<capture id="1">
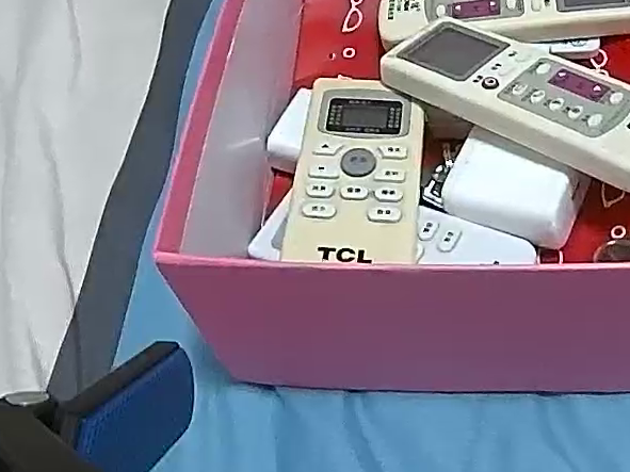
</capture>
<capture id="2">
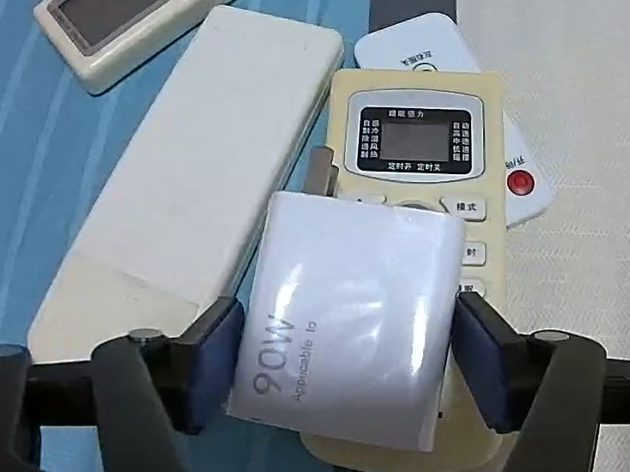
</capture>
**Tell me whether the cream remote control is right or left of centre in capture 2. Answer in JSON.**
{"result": "left"}

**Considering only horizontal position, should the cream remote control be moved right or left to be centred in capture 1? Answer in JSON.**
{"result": "left"}

